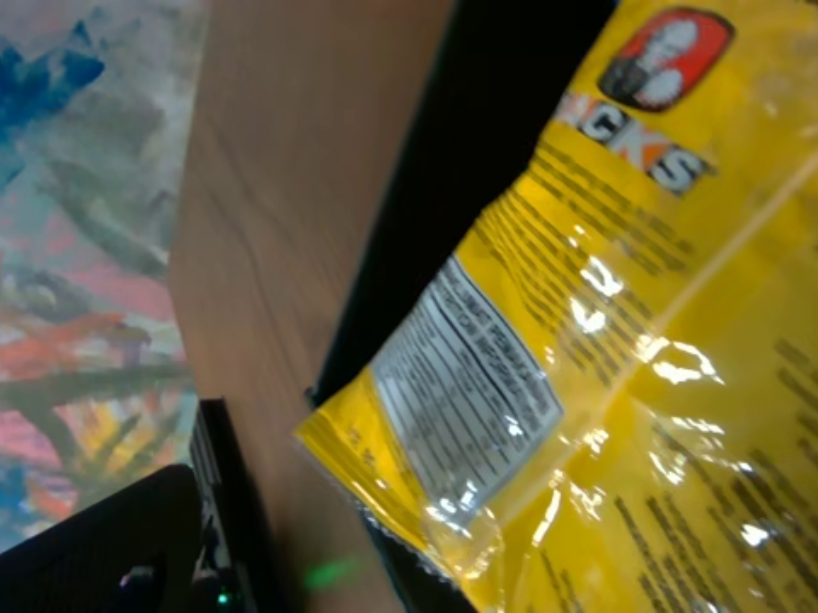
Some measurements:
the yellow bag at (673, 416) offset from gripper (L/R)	Right: 2.7 centimeters
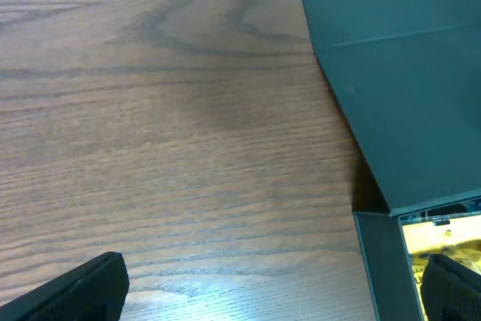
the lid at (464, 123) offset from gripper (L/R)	Right: 16.1 centimeters
